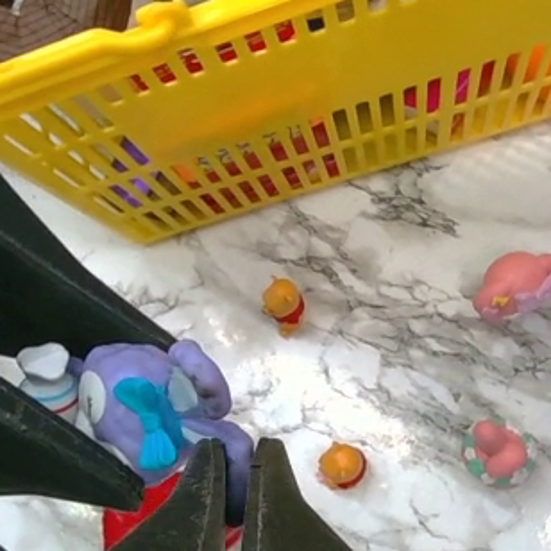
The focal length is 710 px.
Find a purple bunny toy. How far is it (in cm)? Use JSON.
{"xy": [151, 401], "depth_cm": 15.7}
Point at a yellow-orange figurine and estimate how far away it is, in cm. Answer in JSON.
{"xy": [281, 299], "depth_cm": 47.5}
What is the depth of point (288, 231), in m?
0.538
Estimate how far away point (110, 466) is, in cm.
16.1
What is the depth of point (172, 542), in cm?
9.0
